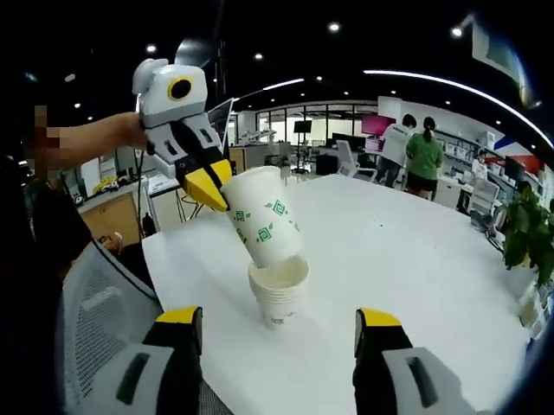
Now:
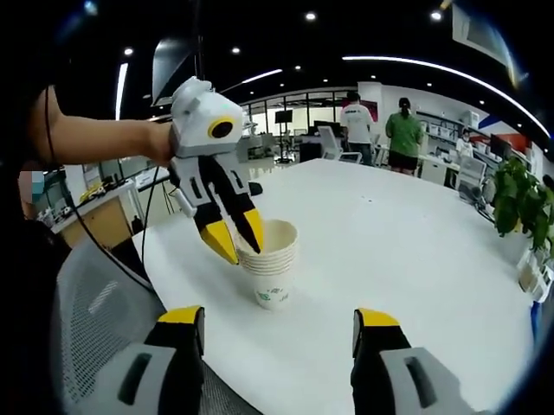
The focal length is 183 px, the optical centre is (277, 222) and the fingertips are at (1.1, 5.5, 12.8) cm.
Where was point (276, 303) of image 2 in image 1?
[282, 327]
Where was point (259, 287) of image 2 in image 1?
[266, 312]
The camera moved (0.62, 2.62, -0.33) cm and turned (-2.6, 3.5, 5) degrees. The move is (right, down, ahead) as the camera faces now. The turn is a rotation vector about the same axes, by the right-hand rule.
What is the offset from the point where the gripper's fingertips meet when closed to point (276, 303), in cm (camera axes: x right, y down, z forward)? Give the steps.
In image 1: (282, 327)
Lens distortion: too large to triangulate
Estimated depth ~ 23.1 cm
Right of the camera ~ -0.1 cm
Down from the camera ~ 11.0 cm
From the fingertips = (right, down, depth) - fingertips = (-0.1, 11.0, 23.1) - (1.1, 5.5, 12.8) = (-1.2, 5.5, 10.3) cm
Between the fingers? no
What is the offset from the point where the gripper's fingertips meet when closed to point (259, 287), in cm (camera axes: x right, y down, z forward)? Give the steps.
In image 1: (266, 312)
Lens distortion: too large to triangulate
Estimated depth ~ 21.5 cm
Right of the camera ~ -2.3 cm
Down from the camera ~ 8.1 cm
From the fingertips = (right, down, depth) - fingertips = (-2.3, 8.1, 21.5) - (1.1, 5.5, 12.8) = (-3.4, 2.6, 8.7) cm
Between the fingers? no
